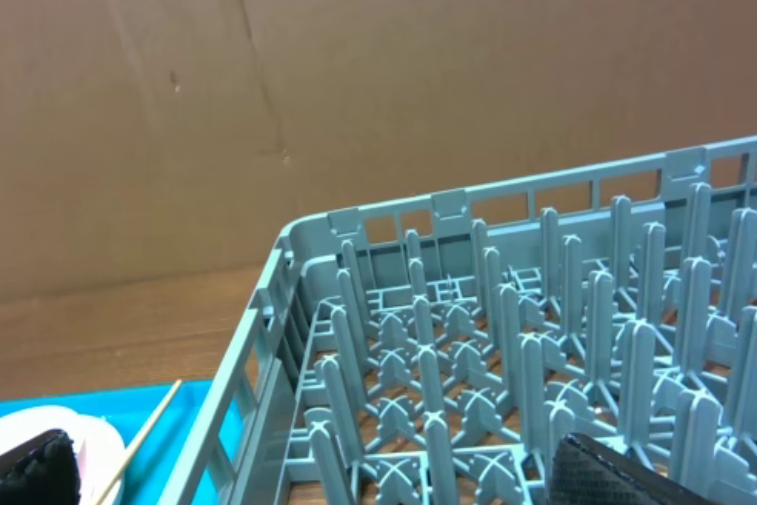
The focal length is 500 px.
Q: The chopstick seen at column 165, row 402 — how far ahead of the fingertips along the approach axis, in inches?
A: approximately 9.5 inches
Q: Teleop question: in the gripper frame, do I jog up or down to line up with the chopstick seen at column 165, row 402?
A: down
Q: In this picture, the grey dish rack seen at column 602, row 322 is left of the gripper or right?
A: right
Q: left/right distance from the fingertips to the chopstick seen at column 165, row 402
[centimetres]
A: 11.7 centimetres left
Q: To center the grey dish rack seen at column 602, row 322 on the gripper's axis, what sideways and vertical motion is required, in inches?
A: 6.9 inches right / 3.2 inches down
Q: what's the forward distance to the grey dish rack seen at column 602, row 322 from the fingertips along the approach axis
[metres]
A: approximately 0.193 metres
